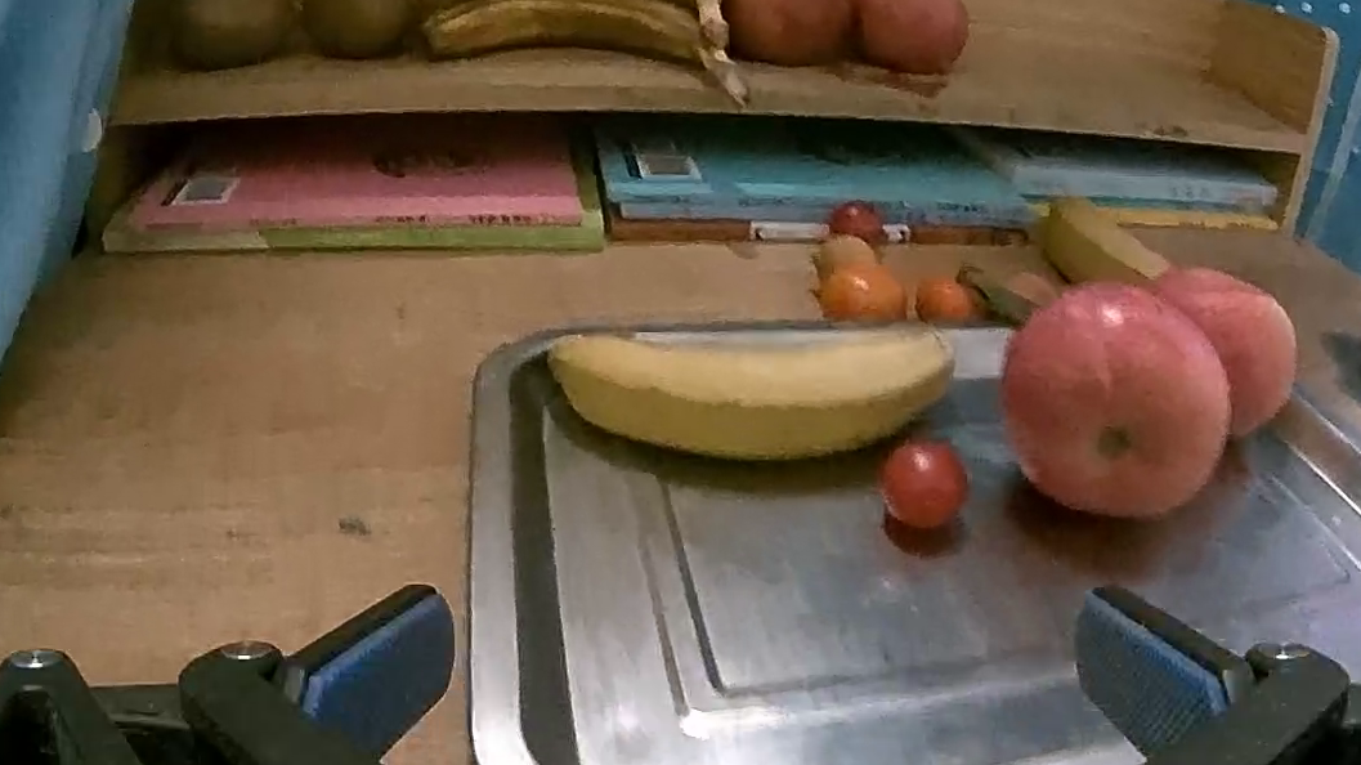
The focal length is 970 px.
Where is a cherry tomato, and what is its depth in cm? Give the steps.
Position in the image: (925, 483)
Endpoints: (925, 441), (925, 529)
Span in the image = 529 − 441 = 88 px
True span ≈ 2.4 cm
Depth = focal length × true span / span in the image = 970 × 2.4 / 88 = 26.5 cm
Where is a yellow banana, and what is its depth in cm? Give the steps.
Position in the image: (755, 387)
Endpoints: (565, 400), (945, 391)
Span in the image = √((945 − 565)² + (400 − 391)²) = 380 px
True span ≈ 11.6 cm
Depth = focal length × true span / span in the image = 970 × 11.6 / 380 = 29.6 cm
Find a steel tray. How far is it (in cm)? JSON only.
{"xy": [858, 674], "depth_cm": 21.5}
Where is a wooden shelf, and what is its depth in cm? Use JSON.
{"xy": [1128, 56], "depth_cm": 58.7}
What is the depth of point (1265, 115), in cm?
55.1
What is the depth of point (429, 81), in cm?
39.4
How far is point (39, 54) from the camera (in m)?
0.260
